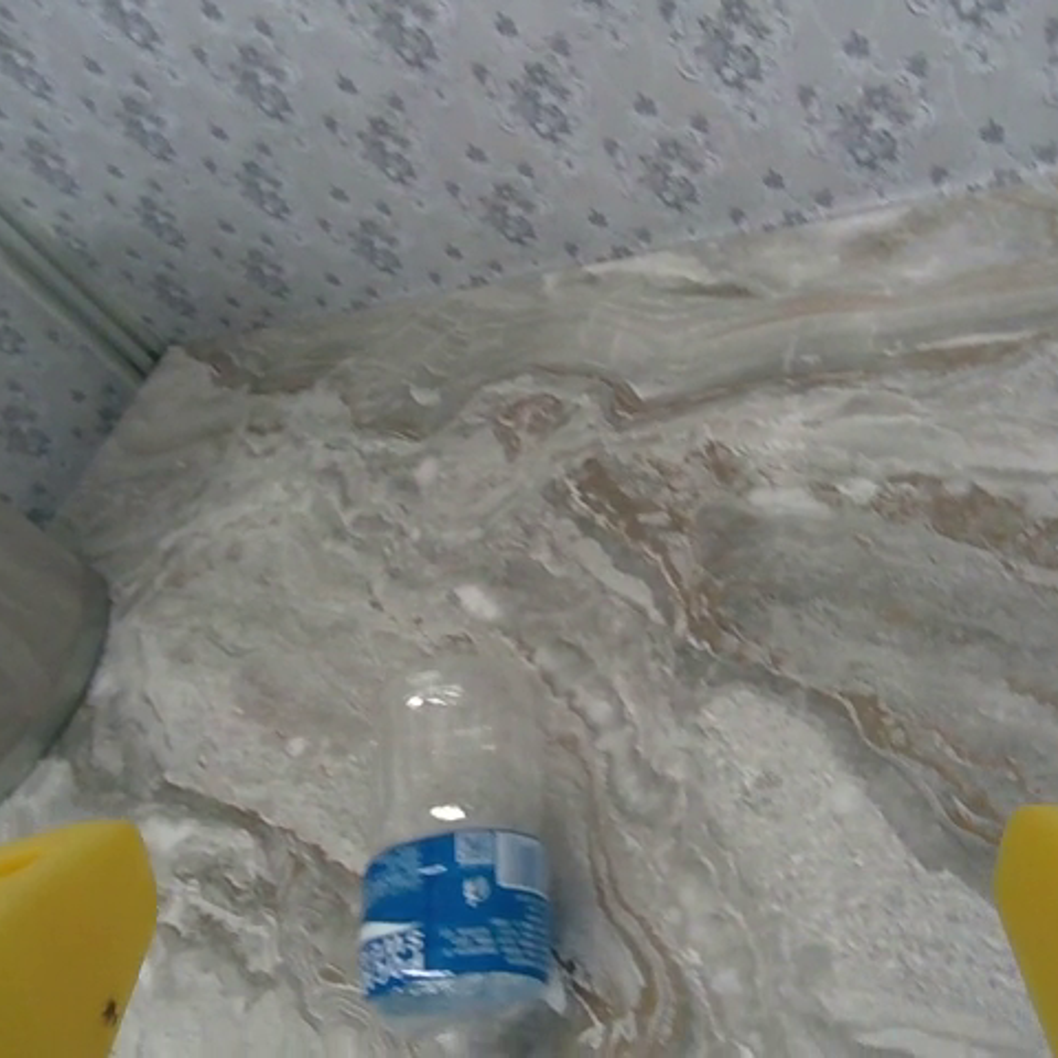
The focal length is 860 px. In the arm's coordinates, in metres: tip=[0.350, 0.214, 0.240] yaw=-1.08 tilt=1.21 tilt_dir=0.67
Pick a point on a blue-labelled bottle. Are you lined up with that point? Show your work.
Blue-labelled bottle: at (450, 907)
Spot straight below the gripper: below the picture
Error right in the picture: about -0.116 m
Error up in the picture: about 0.057 m
Picture right, in the arm's axes = (cos(yaw), sin(yaw)) = (cos(-1.08), sin(-1.08)) = (0.471, -0.882)
Picture up, in the arm's axes = (-sin(yaw), cos(yaw)) = (0.882, 0.471)
Move = error right * picture right + error up * picture up = -0.116 * (0.471, -0.882) + 0.057 * (0.882, 0.471) = (-0.004, 0.129) m
Goal = tip + move = (0.350, 0.214) + (-0.004, 0.129) = (0.346, 0.343) m
Length of the move = sqrt((-0.004)^2 + 0.129^2) = 0.129 m
Lined up (within 0.02 m)? 0.129 >= 0.02, so no
